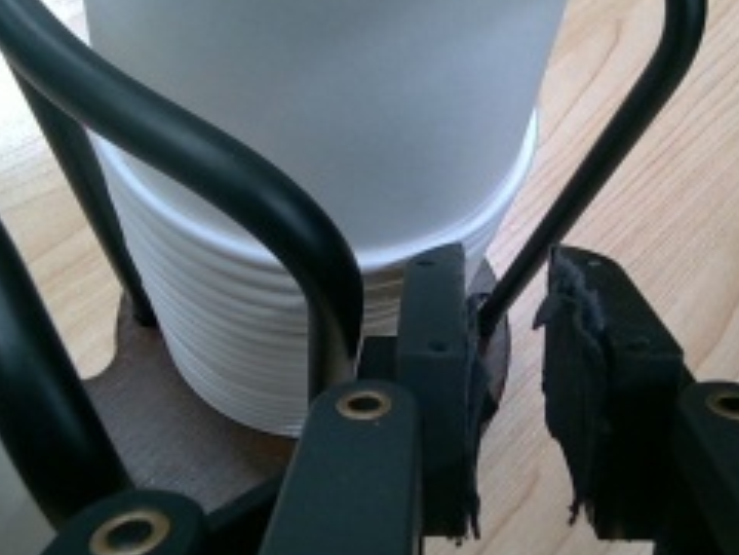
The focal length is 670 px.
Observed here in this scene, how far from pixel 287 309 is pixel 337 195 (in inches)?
0.95

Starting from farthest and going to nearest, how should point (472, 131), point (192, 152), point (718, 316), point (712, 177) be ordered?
point (712, 177) → point (718, 316) → point (472, 131) → point (192, 152)

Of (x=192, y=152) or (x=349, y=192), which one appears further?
(x=349, y=192)

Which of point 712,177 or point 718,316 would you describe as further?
point 712,177

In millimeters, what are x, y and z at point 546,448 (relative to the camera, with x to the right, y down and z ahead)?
(51, 49, 188)

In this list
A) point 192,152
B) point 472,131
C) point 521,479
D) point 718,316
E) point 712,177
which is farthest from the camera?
point 712,177

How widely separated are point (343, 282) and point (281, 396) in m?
0.08

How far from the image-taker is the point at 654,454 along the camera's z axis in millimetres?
69

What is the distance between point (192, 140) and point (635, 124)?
0.09m

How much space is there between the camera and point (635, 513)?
7.2cm

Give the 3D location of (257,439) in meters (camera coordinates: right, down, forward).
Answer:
(-0.028, 0.040, 0.170)

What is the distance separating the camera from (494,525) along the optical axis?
0.18 meters

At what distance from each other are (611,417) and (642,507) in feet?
0.04

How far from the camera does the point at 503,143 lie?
0.294 ft

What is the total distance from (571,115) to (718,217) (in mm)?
68

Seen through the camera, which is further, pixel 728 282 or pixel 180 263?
pixel 728 282

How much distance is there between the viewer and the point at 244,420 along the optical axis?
16.6cm

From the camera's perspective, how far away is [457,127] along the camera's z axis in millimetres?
83

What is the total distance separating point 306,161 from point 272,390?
7.1cm

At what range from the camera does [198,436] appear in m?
0.17

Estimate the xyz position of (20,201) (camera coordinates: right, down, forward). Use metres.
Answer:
(-0.102, -0.022, 0.209)

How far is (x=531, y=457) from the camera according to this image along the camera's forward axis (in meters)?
0.19

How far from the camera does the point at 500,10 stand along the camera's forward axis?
7.7 cm
